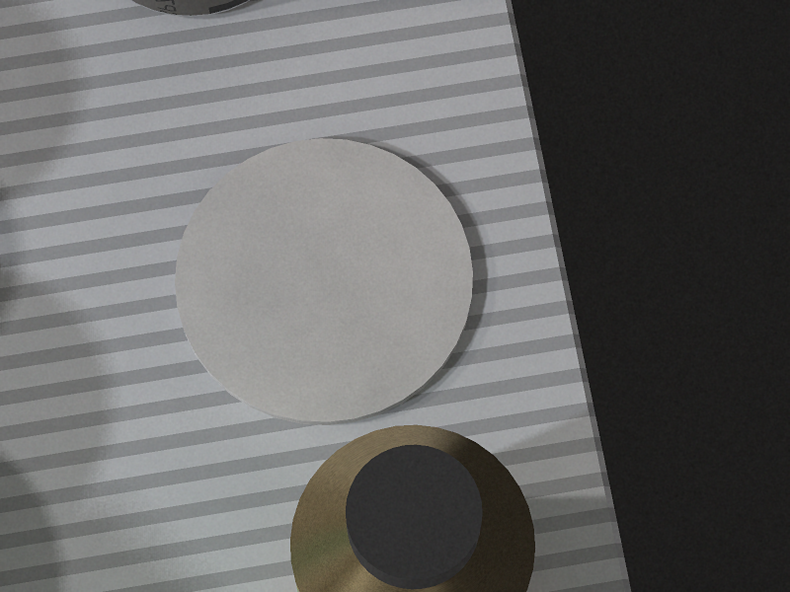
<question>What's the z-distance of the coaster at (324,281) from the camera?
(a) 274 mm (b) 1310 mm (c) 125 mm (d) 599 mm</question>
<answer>(d) 599 mm</answer>
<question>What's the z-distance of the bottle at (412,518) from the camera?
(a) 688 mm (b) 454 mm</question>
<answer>(b) 454 mm</answer>
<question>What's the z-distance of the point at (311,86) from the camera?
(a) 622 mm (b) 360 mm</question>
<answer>(a) 622 mm</answer>
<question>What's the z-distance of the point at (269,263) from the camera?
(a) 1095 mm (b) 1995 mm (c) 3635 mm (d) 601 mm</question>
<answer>(d) 601 mm</answer>
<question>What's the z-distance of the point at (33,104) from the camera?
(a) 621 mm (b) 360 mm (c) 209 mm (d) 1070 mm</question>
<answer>(a) 621 mm</answer>
